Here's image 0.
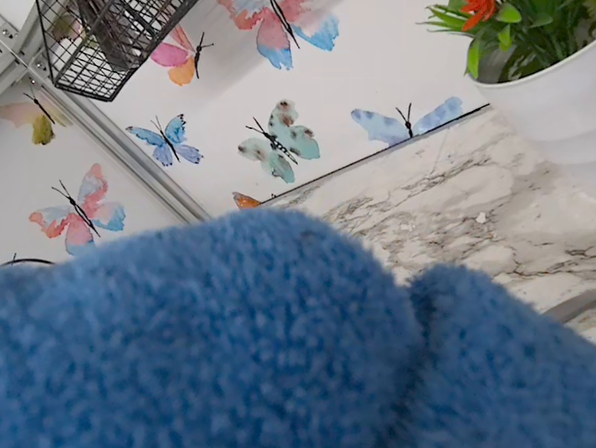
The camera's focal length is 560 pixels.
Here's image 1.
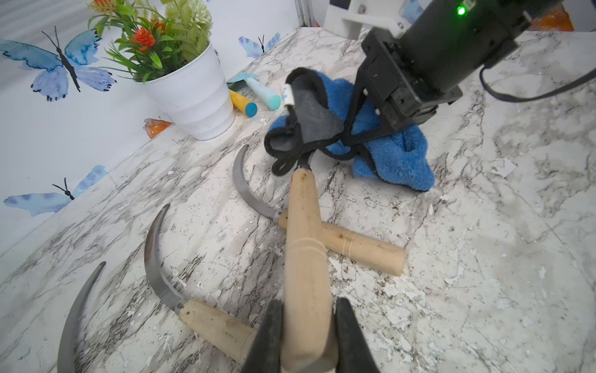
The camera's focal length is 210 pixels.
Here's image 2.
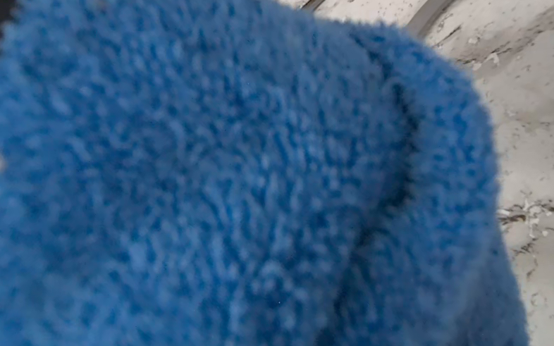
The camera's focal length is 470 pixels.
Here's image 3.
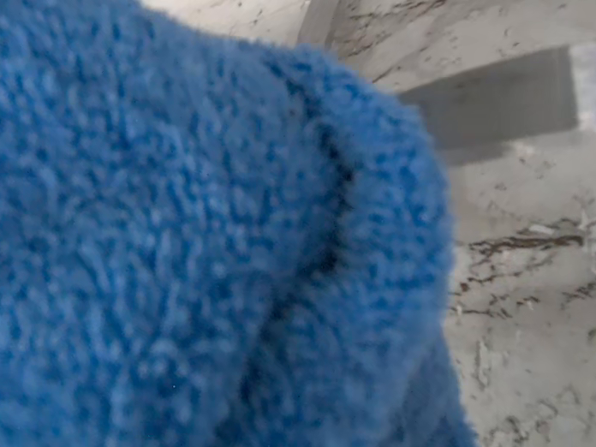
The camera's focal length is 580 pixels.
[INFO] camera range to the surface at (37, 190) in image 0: 86.7 centimeters
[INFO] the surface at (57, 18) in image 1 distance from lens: 33.1 centimeters
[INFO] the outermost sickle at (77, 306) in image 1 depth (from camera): 24.3 centimeters
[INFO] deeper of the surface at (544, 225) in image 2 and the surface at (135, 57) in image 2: the surface at (544, 225) in image 2
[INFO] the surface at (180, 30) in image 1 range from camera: 29.8 centimeters
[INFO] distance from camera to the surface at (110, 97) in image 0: 64.3 centimeters
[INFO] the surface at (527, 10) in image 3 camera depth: 21.0 centimeters
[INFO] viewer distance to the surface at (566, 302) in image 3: 18.8 centimeters
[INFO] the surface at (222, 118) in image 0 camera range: 81.9 centimeters
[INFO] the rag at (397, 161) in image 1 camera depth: 18.0 centimeters
